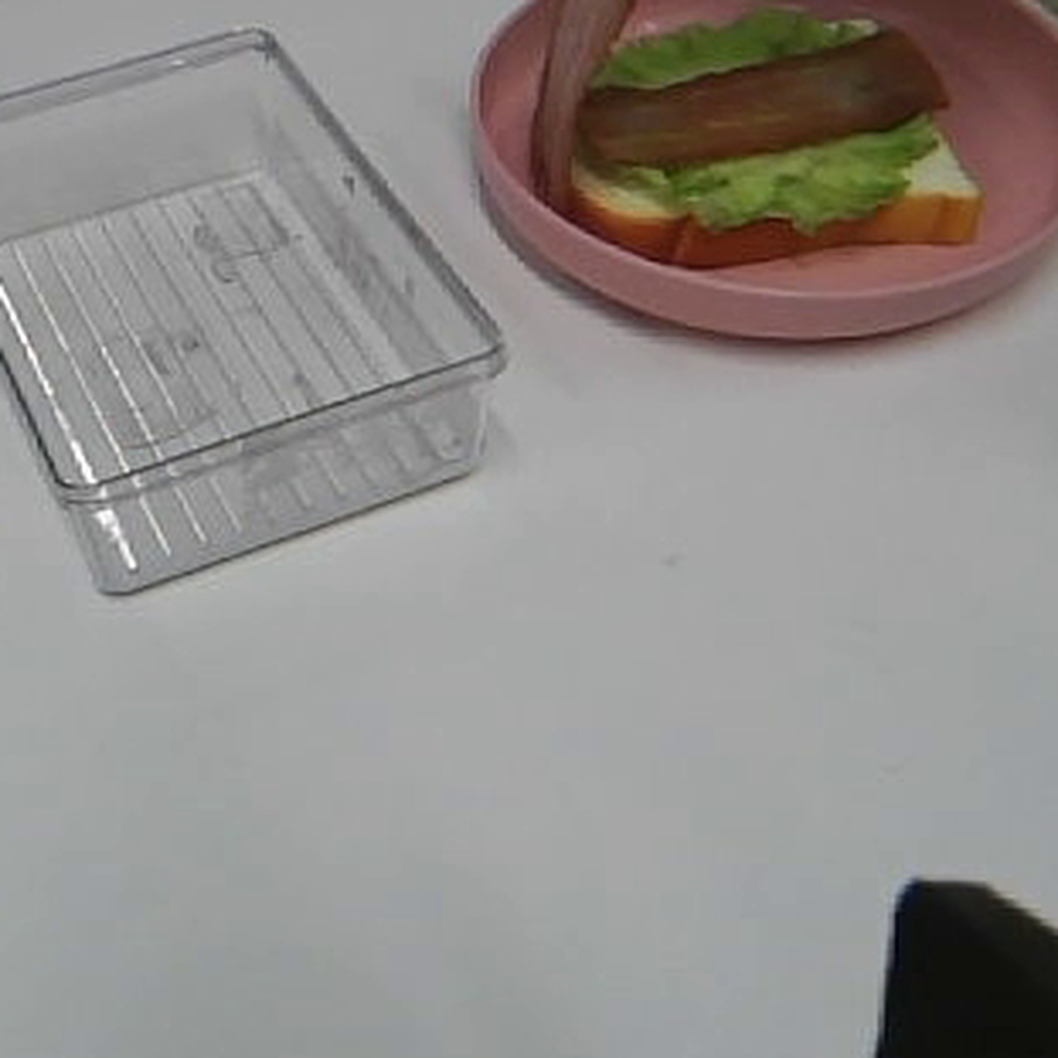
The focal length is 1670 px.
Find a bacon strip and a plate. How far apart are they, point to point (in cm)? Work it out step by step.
Bacon strip: pixel (872, 83), depth ≈ 56.4 cm
Plate: pixel (1025, 120), depth ≈ 58.1 cm
Gap in the image plane ≈ 5.9 cm
Depth gap = 58.1 - 56.4 = 1.7 cm
Straight-line distance = √(gap in the image plane² + depth gap²) = √(5.9² + 1.7²) = 6.1 cm
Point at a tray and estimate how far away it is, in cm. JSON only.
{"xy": [246, 358], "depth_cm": 54.2}
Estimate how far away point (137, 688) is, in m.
0.454
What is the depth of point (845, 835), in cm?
41.3
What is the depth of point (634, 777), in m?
0.427
